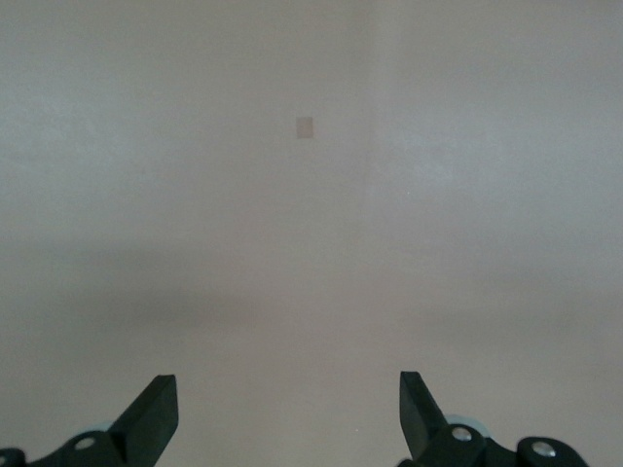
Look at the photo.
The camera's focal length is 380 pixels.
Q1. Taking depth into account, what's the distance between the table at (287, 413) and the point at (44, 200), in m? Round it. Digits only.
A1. 0.47

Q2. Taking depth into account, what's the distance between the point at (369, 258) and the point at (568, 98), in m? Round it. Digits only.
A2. 0.38

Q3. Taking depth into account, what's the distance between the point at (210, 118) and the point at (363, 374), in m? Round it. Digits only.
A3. 0.44

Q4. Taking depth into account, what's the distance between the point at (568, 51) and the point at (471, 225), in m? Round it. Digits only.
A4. 0.28

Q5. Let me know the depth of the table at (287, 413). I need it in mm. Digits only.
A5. 590

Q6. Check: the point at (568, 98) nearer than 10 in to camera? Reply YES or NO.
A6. NO

